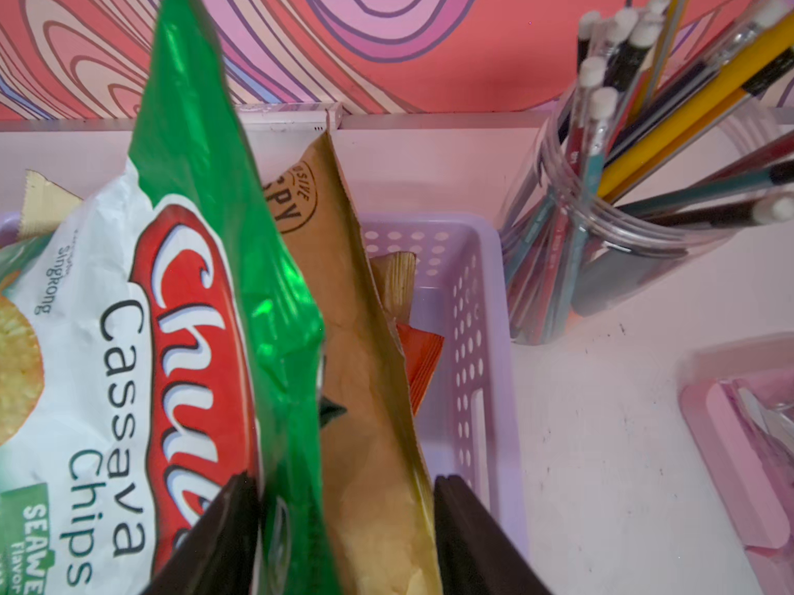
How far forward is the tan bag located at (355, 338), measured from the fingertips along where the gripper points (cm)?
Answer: The tan bag located at (355, 338) is 6.4 cm ahead.
